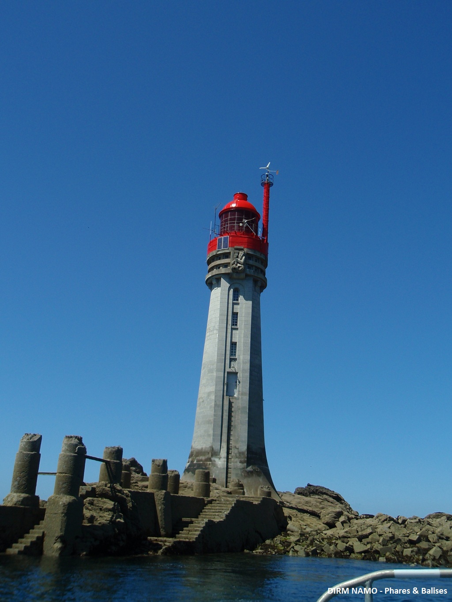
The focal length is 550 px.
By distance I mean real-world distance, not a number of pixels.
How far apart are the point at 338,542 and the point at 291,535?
439 cm

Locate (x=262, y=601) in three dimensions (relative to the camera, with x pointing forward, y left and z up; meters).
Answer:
(17.22, -1.14, -9.41)

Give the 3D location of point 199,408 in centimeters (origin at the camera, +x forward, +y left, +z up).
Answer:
(4497, 218, -879)

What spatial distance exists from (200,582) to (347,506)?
3626cm

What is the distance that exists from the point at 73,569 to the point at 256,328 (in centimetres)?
2890

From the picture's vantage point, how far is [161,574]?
20859 mm

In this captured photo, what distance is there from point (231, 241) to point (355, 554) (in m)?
26.4

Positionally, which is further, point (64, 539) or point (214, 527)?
point (214, 527)

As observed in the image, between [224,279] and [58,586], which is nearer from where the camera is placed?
[58,586]

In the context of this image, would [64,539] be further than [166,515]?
No

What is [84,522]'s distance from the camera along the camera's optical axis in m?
24.6

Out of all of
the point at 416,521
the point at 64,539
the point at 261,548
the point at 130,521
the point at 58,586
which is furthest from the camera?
the point at 416,521

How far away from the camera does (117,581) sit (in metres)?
18.6

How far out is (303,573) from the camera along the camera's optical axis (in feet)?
78.7

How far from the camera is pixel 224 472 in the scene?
4172cm

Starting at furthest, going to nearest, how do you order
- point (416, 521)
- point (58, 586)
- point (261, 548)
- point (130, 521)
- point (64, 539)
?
point (416, 521) > point (261, 548) > point (130, 521) > point (64, 539) > point (58, 586)

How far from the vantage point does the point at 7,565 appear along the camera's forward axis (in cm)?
1986

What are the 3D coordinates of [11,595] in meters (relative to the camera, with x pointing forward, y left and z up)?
(15.59, 6.08, -8.33)

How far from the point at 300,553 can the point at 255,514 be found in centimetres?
376

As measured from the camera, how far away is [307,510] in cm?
4403

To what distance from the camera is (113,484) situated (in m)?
27.6

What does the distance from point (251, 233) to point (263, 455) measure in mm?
19023

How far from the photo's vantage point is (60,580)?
1798 centimetres
